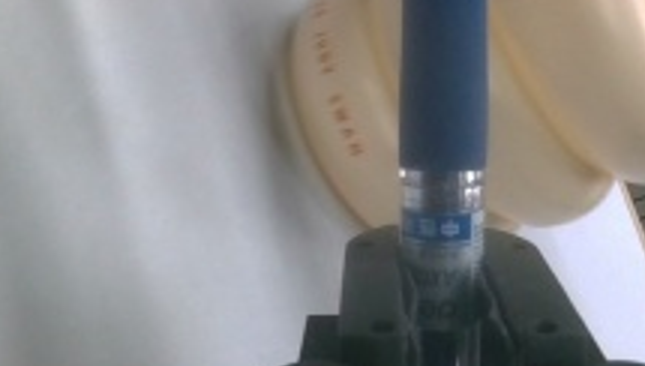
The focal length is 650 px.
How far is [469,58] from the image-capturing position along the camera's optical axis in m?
0.078

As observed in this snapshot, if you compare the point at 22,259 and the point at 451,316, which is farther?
the point at 22,259

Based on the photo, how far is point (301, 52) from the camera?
0.190 meters

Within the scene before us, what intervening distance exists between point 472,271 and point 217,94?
10.9 centimetres

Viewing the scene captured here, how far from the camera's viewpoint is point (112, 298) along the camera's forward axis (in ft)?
0.430

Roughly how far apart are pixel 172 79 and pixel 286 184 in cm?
4.0

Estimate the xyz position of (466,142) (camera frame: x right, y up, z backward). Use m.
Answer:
(0.018, 0.005, -0.080)

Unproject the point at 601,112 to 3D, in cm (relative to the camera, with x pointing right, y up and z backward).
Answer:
(6.4, 1.6, -14.6)

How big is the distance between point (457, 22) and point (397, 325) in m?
0.036

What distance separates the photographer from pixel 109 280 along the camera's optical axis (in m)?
0.133

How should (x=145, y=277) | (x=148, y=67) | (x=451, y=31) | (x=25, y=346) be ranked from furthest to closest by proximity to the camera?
(x=148, y=67)
(x=145, y=277)
(x=25, y=346)
(x=451, y=31)

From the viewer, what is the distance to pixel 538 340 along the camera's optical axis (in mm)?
70

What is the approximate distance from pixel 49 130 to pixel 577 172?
125 millimetres

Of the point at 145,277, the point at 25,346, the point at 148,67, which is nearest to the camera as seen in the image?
the point at 25,346

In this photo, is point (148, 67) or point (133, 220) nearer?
point (133, 220)

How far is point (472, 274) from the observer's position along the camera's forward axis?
0.284 feet

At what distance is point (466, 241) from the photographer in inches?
3.35

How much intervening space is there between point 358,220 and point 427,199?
115mm

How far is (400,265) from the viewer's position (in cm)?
8.9

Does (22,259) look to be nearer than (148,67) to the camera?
Yes

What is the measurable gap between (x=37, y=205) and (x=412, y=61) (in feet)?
0.275

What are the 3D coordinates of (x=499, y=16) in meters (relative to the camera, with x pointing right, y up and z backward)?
(0.041, 0.038, -0.150)

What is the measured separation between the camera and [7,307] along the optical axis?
0.383 feet
